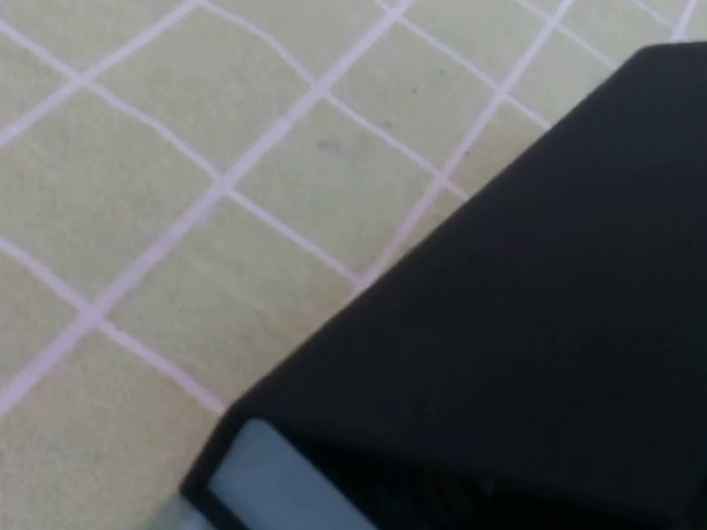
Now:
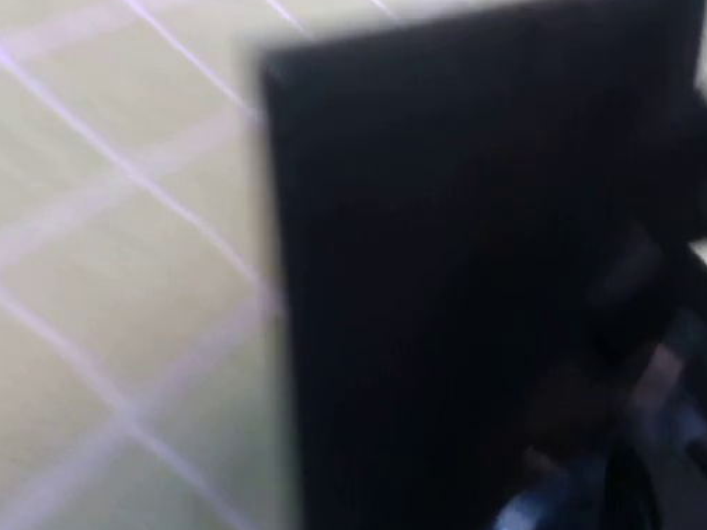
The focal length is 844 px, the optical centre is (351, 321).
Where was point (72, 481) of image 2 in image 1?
[11, 383]
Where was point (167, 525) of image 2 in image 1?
[111, 412]
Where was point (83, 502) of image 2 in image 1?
[24, 401]
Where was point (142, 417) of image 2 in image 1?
[75, 314]
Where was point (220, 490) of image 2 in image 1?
[162, 373]
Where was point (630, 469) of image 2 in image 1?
on the gripper
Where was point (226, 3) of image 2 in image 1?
out of view
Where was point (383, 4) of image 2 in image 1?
out of view
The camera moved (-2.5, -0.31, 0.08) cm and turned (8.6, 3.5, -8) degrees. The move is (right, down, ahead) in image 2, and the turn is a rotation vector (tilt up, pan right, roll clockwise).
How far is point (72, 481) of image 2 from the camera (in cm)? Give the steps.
Match in image 1: (11, 383)
Lens distortion: small
Corrected for the turn = (11, 383) rotated by (-8.6, -3.5, 8) degrees = (-72, 461)
Disparity in x = -72 - 72 = -144 px
Pixels from centre = -72 - 351 = -423 px
Depth = (focal length × move right - pixels from centre × move ahead) / disparity = (844 × (-2.5) - (-423) × 0.08) / (-144) = (-2110 - (-33.84)) / (-144) = -2076.16 / (-144) = 14.4 cm
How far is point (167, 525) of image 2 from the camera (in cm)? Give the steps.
Match in image 1: (111, 412)
Lens distortion: small
Corrected for the turn = (111, 412) rotated by (-8.6, -3.5, 8) degrees = (27, 506)
Disparity in x = 27 - 167 = -140 px
Pixels from centre = 27 - 351 = -324 px
Depth = (focal length × move right - pixels from centre × move ahead) / disparity = (844 × (-2.5) - (-324) × 0.08) / (-140) = (-2110 - (-25.92)) / (-140) = -2084.08 / (-140) = 14.9 cm
